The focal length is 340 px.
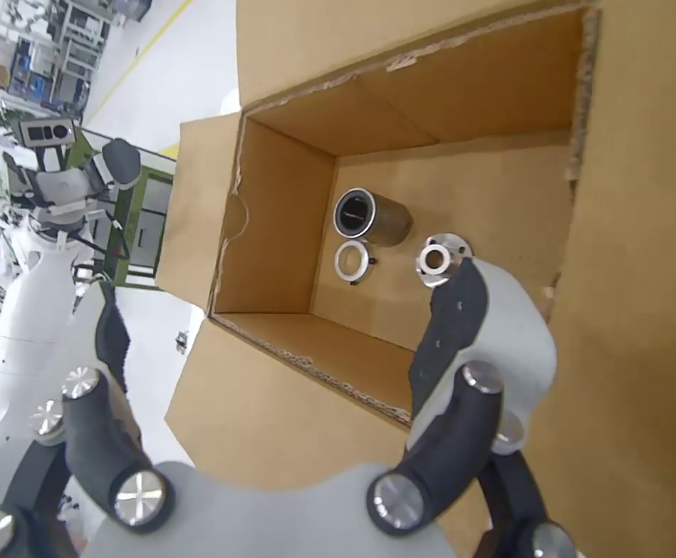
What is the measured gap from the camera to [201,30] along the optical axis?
2454 mm

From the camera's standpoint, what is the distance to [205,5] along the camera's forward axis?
245.9 centimetres

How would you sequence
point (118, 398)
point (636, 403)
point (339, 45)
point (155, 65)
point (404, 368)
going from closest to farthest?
1. point (118, 398)
2. point (636, 403)
3. point (339, 45)
4. point (404, 368)
5. point (155, 65)

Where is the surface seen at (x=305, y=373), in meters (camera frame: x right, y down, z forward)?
(-0.026, 0.072, 0.260)

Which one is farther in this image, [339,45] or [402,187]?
[402,187]

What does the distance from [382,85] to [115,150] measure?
319mm

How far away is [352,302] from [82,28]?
599.9 cm

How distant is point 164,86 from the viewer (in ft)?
9.131

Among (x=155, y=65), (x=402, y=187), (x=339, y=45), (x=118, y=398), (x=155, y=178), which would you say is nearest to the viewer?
(x=118, y=398)

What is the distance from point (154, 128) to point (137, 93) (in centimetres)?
91.9

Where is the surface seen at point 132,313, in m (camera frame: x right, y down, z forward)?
(-1.791, 0.312, 2.714)

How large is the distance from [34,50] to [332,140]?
6157 mm

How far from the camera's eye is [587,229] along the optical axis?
0.150 metres

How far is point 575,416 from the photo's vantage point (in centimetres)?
15.0

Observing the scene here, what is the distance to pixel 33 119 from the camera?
13.62 inches

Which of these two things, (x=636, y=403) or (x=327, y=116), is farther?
(x=327, y=116)

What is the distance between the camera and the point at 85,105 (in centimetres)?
447.8

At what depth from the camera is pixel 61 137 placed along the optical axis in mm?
374

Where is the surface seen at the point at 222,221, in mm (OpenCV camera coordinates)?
(-129, -63, 359)

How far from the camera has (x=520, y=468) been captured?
83 millimetres

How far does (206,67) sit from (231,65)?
15.49 inches

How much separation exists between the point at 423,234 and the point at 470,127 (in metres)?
0.113

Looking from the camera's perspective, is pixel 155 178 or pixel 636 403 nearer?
pixel 636 403
